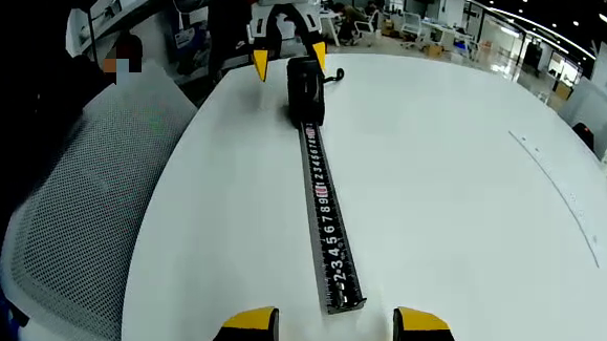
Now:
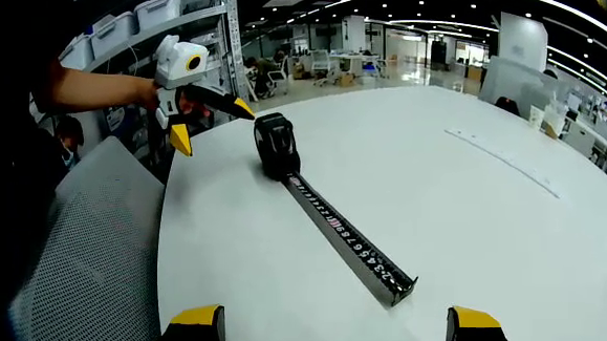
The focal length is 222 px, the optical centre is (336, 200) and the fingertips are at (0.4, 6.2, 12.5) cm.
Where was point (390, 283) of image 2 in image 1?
[338, 288]
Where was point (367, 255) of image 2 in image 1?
[333, 243]
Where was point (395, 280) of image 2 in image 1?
[346, 286]
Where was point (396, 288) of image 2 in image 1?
[343, 296]
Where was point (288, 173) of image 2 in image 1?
[308, 123]
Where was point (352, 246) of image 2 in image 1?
[324, 226]
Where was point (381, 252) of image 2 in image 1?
[348, 246]
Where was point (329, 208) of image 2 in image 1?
[326, 172]
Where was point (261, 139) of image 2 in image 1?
[289, 79]
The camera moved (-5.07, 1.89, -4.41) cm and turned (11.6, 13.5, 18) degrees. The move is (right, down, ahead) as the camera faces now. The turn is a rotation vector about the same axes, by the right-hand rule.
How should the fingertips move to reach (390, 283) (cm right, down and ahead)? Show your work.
Same point in image 1: (338, 288)
Lens distortion: small
Corrected for the turn = (338, 288) rotated by (-11.6, -13.5, -18) degrees = (321, 349)
Shift in x = 321 − 390 = -69 px
Pixels from centre = 321 − 336 = -15 px
Depth = (focal length × move right − pixels from centre × move ahead) ÷ shift = (222 × (-5.07) − (-15) × (-4.41)) ÷ (-69) = (-1125.54 − 66.15) ÷ (-69) = -1191.69 ÷ (-69) = 17.3 cm
Right of the camera ≈ 4.6 cm
Down from the camera ≈ 7.0 cm
From the fingertips = (right, down, depth) − fingertips = (4.6, 7.0, 17.3) − (0.4, 6.2, 12.5) = (4.2, 0.8, 4.8) cm
Would the fingertips close on that exact spot? no
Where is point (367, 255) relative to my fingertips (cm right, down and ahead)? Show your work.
Same point in image 1: (333, 243)
Lens distortion: small
Corrected for the turn = (333, 243) rotated by (-11.6, -13.5, -18) degrees = (301, 301)
Shift in x = 301 − 367 = -66 px
Pixels from centre = 301 − 336 = -35 px
Depth = (focal length × move right − pixels from centre × move ahead) ÷ shift = (222 × (-5.07) − (-35) × (-4.41)) ÷ (-66) = (-1125.54 − 154.35) ÷ (-66) = -1279.89 ÷ (-66) = 19.4 cm
Right of the camera = (x − centre x) × depth ÷ focal length = (367 − 336) × 19.4 ÷ 222 = 2.7 cm
Down from the camera = (y − centre y) × depth ÷ focal length = (255 − 200) × 19.4 ÷ 222 = 4.8 cm
From the fingertips = (right, down, depth) − fingertips = (2.7, 4.8, 19.4) − (0.4, 6.2, 12.5) = (2.3, -1.4, 6.9) cm
Would the fingertips close on that exact spot? no
